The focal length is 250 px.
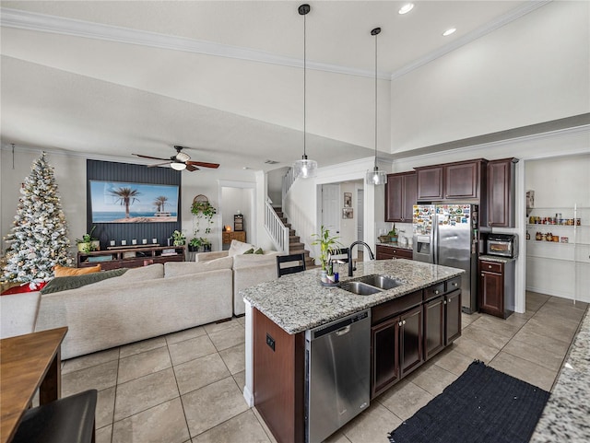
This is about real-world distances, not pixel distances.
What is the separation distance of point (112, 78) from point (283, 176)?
7.34 meters

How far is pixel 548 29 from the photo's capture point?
3223mm

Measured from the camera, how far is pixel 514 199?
13.1ft

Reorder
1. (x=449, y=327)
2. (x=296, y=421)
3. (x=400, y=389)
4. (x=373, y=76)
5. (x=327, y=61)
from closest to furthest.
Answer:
(x=296, y=421)
(x=400, y=389)
(x=449, y=327)
(x=327, y=61)
(x=373, y=76)

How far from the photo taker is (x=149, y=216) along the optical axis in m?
6.43

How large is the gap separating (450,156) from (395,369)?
14.4 ft

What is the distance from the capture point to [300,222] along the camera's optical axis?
7695mm

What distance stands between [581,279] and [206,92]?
6.72 meters

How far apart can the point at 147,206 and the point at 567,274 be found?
9.06 meters

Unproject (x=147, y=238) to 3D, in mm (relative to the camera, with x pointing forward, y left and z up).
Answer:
(6410, 3861, -457)

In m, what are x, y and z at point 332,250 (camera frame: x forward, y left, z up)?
(2.36, -0.36, -0.27)

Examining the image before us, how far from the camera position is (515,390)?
2.24 metres

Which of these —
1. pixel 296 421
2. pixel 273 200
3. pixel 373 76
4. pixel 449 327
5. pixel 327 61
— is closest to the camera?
pixel 296 421

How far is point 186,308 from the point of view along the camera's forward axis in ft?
10.7

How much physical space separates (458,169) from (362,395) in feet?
13.0

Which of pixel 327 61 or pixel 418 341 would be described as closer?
pixel 418 341

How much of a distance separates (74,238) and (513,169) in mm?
8785

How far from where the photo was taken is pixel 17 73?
238 cm

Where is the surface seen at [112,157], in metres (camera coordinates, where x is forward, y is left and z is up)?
(5.90, 4.40, 1.55)

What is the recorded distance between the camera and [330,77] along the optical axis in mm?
4027

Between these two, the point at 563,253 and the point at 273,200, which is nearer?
the point at 563,253

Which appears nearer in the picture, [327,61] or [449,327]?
[449,327]

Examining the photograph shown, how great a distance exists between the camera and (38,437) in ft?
3.54
